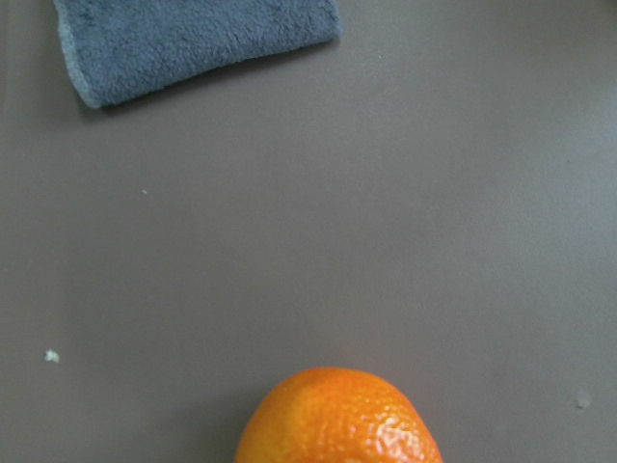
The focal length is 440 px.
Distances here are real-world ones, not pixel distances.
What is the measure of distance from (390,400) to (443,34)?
0.547 feet

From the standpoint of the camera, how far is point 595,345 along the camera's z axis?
186 millimetres

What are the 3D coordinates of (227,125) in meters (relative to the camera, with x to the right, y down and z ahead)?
(-0.038, -0.048, 0.205)

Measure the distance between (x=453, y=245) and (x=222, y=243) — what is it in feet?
0.333

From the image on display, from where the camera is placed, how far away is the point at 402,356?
0.614 ft

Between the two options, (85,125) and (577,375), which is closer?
(577,375)

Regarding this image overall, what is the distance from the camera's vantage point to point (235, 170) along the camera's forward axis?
0.202 m

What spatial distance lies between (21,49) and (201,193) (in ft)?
0.382

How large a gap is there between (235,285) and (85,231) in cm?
7.3

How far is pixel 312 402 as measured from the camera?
0.141m

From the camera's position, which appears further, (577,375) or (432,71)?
(432,71)

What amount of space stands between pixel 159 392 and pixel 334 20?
181 mm

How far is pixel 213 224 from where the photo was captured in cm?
19.8

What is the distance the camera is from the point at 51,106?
8.26 inches

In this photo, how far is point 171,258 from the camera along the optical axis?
196 mm

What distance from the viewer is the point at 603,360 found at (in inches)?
7.29

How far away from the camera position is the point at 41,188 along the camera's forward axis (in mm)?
203

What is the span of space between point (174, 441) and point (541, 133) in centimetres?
20.8

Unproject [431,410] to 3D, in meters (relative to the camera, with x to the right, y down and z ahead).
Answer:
(0.051, 0.075, 0.183)

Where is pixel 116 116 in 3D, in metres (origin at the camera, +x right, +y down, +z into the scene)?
(-0.090, -0.053, 0.208)
